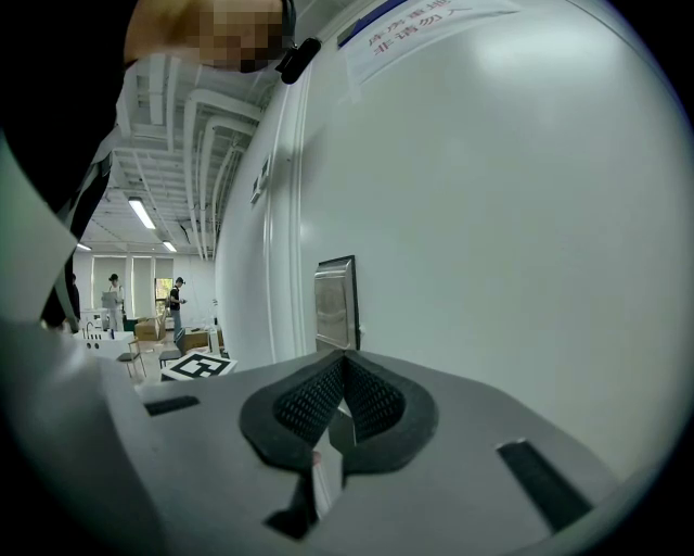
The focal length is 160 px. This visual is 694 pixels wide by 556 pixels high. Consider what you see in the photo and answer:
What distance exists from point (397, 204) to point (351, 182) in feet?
0.25

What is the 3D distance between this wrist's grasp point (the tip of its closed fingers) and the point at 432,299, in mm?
85

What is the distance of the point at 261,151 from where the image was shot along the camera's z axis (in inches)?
23.75

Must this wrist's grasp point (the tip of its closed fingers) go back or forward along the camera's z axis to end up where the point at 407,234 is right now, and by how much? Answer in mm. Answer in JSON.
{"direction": "forward", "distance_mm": 35}

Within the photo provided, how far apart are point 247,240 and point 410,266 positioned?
67.7 centimetres

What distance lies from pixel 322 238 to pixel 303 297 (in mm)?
105

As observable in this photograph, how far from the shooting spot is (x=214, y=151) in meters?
1.17

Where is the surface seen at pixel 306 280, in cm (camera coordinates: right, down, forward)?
(-6.3, 2.0, 26.2)

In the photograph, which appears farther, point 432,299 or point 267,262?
point 267,262

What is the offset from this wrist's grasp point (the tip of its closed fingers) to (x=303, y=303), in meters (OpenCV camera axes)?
(-0.064, 0.006, 0.162)

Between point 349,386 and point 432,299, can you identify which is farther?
point 432,299

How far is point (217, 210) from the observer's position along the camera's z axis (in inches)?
83.36

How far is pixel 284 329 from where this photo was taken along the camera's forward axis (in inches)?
11.43

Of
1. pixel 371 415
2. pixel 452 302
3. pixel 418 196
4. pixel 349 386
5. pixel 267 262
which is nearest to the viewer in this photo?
pixel 371 415

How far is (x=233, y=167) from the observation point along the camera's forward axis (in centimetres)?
143.7

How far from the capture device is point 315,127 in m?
0.27

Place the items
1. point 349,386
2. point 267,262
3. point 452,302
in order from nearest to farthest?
point 349,386, point 452,302, point 267,262

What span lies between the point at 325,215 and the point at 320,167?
0.09 meters

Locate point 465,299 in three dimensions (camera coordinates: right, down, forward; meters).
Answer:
(0.090, 0.023, 0.105)

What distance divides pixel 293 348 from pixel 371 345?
0.18 m

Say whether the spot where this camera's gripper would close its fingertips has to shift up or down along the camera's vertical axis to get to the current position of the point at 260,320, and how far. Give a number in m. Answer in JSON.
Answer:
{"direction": "down", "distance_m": 0.110}

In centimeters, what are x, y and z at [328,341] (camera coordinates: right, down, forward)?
(-2.2, 9.5, 20.0)

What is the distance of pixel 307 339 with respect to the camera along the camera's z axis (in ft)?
0.84

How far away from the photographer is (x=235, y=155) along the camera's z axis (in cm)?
126.2

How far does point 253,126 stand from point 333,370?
5.092 ft

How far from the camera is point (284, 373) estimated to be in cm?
6.8

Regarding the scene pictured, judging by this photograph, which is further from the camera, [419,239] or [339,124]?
[339,124]
